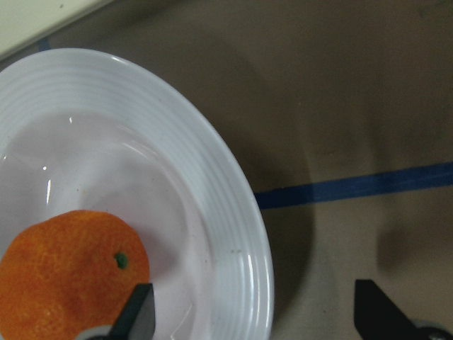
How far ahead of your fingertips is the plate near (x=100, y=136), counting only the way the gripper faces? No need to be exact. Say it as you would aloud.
thirty-one millimetres

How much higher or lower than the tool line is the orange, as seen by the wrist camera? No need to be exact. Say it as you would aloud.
up by fourteen millimetres

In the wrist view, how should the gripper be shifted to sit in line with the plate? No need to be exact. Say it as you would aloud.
left by eighty-three millimetres, then up by seventy-three millimetres

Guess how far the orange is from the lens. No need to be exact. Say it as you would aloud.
one hundred forty-nine millimetres

